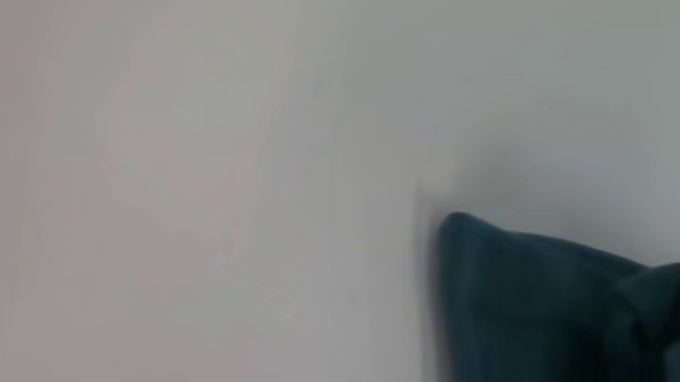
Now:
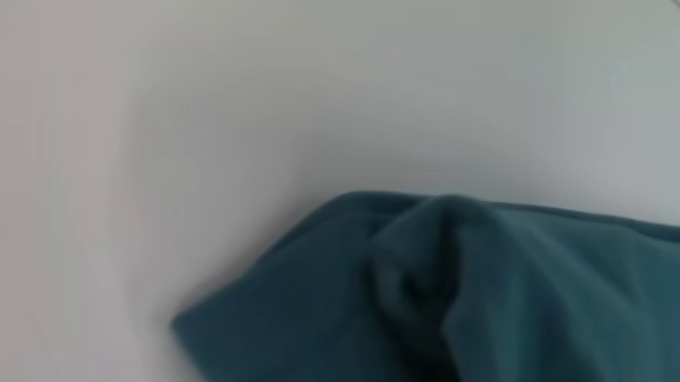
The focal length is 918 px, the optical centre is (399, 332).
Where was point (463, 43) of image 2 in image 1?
out of view
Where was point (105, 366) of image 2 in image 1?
out of view
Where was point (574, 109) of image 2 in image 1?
out of view
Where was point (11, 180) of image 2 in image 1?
[351, 254]
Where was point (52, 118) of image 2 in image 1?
[384, 203]
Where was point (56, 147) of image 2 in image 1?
[385, 228]
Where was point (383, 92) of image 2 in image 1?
[631, 202]
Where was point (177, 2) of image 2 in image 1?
[481, 110]
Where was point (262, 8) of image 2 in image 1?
[543, 120]
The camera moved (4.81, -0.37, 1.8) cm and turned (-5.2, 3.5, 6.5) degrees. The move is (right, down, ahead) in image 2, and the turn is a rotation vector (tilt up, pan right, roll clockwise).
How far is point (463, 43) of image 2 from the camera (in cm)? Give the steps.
Match in image 1: out of view, so can't triangulate
Depth by eye ≈ 26.8 cm
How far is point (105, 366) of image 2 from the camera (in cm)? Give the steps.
Match in image 1: out of view, so can't triangulate
Depth by eye ≈ 18.0 cm
